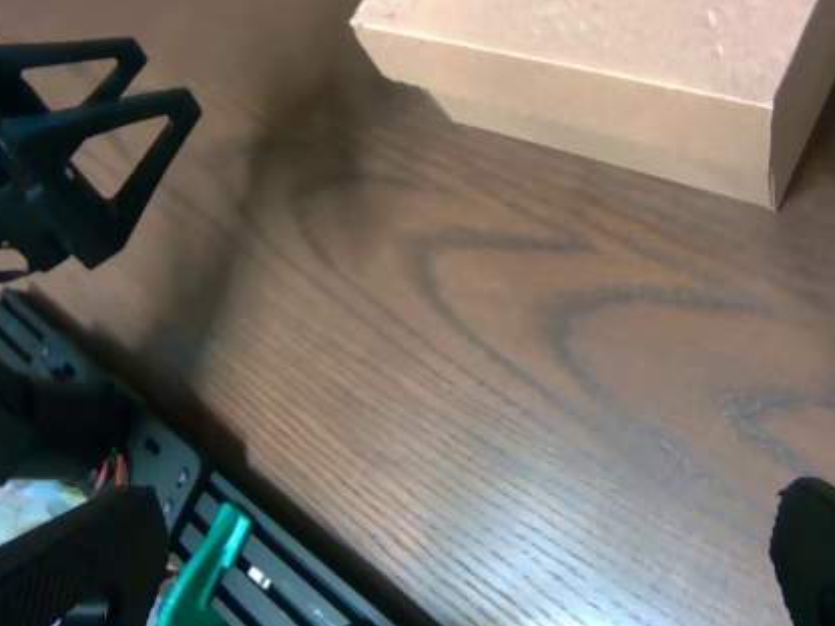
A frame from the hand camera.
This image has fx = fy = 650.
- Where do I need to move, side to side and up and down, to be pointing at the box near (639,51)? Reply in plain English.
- Shift 6.3 centimeters right and 5.3 centimeters up.
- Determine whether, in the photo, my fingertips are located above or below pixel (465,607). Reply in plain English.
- In the photo, the fingertips are above pixel (465,607).
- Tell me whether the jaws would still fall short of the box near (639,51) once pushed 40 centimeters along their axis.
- Nope.
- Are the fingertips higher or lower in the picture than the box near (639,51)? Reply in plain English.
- The fingertips are lower in the picture.
